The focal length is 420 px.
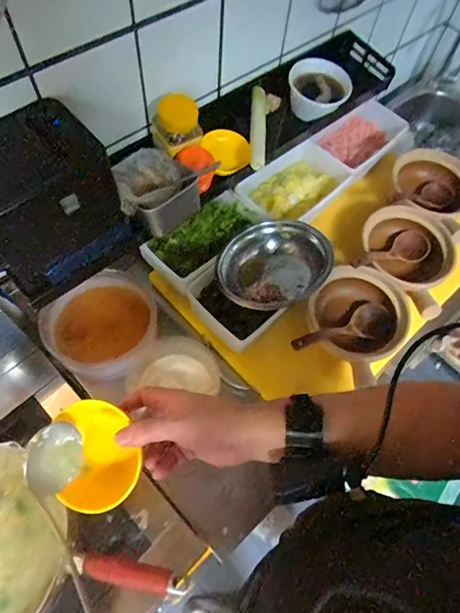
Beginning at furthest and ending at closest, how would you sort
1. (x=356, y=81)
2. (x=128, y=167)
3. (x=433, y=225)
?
(x=356, y=81), (x=433, y=225), (x=128, y=167)

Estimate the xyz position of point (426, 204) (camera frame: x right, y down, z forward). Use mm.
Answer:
(373, -193, 804)

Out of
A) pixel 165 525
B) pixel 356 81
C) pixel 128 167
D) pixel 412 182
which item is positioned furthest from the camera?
pixel 356 81

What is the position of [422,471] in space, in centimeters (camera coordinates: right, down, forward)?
(18.8, 16.1, 41.3)

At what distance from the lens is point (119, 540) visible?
1.889ft

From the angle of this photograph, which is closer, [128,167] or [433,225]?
[128,167]

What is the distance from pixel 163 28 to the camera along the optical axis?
2.427ft

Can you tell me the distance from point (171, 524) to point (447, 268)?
649mm

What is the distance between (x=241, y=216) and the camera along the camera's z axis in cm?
78.9

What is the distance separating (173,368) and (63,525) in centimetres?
27.3

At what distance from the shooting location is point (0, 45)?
1.514 ft

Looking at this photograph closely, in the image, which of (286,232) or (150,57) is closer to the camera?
(286,232)

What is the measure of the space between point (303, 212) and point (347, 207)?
9.4 centimetres

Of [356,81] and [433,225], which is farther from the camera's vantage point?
[356,81]

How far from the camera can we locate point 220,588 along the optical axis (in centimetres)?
114.8

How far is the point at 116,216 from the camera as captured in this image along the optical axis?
59.0cm

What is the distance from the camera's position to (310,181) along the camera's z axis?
833 mm

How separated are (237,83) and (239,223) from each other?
10.34 inches

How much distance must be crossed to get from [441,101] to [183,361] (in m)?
1.027

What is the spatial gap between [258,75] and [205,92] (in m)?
0.102

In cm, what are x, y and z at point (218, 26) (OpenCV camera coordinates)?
(-1.9, -45.4, 68.8)

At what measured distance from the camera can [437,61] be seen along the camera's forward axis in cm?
152.6

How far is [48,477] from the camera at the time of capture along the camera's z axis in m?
0.412
